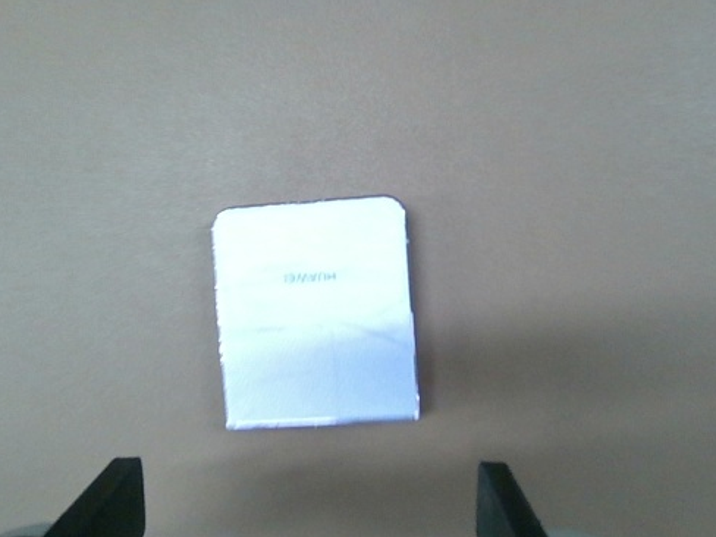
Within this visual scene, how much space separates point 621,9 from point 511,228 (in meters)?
0.100

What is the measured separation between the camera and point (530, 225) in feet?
0.756

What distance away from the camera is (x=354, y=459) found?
23.1 centimetres

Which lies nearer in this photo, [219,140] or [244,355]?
[244,355]

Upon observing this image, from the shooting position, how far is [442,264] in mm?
231

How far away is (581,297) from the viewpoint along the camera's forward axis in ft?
0.753

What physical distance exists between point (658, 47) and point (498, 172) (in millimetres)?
82

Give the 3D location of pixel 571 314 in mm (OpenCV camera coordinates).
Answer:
(86, 19, 230)

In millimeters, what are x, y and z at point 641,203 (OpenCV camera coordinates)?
(115, -26, 229)

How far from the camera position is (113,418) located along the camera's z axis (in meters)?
0.234

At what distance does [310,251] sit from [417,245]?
0.046 metres

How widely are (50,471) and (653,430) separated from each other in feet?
0.817

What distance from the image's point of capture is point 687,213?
0.229 m

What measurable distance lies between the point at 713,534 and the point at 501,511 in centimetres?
16.2

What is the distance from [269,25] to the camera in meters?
0.234

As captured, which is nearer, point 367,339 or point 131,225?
point 367,339

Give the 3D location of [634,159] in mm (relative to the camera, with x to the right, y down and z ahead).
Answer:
(112, -44, 230)

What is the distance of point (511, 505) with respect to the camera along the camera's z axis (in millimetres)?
124

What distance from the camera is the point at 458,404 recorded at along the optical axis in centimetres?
23.0
